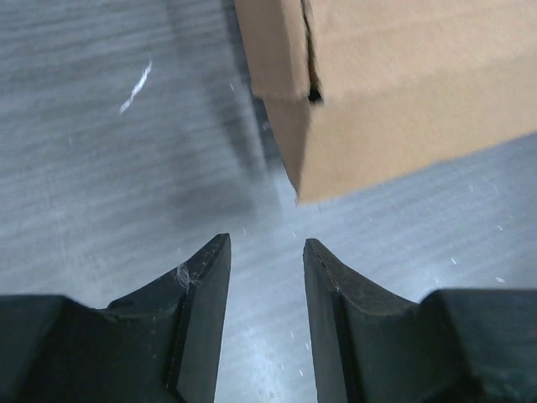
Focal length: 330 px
distance left right from fingers to the brown cardboard box near (x=425, y=83)?
The off-center distance of the brown cardboard box near (x=425, y=83) from the gripper centerline is 56mm right.

how far ahead of the gripper tips is the brown cardboard box near (x=425, y=83) along its axis
Only counting the approach direction, the brown cardboard box near (x=425, y=83) is forward of the fingertip plane by 20mm.

